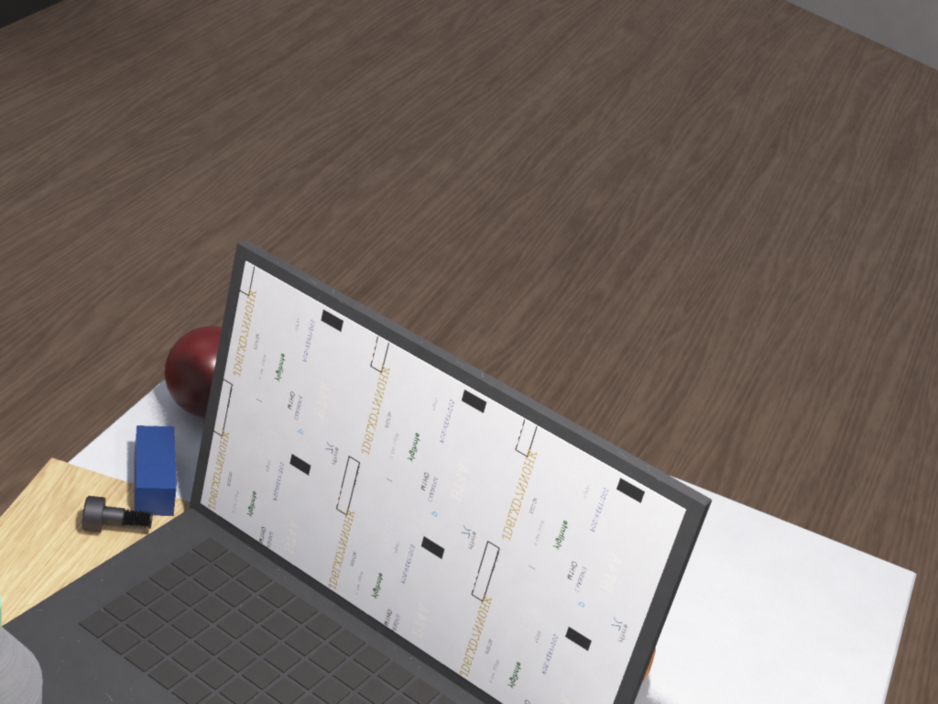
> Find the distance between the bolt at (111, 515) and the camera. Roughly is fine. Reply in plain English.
The distance from the camera to the bolt at (111, 515) is 97 centimetres.
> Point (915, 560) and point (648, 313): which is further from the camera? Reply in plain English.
Between point (915, 560) and point (648, 313), the object deeper in the scene is point (648, 313).
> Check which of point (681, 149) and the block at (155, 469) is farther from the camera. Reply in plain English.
Between point (681, 149) and the block at (155, 469), the more distant from the lens is point (681, 149).
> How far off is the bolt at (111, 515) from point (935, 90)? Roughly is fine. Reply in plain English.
The straight-line distance between point (935, 90) and the bolt at (111, 515) is 313 centimetres.
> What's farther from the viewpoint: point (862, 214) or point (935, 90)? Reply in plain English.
As for point (862, 214) and point (935, 90), the farther away is point (935, 90).
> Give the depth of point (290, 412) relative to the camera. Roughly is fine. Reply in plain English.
From the lens, point (290, 412) is about 92 centimetres away.
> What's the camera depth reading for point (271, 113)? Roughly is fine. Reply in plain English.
Point (271, 113) is at a depth of 292 centimetres.
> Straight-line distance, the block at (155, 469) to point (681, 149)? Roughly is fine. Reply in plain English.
The estimated distance from point (681, 149) to the block at (155, 469) is 228 centimetres.
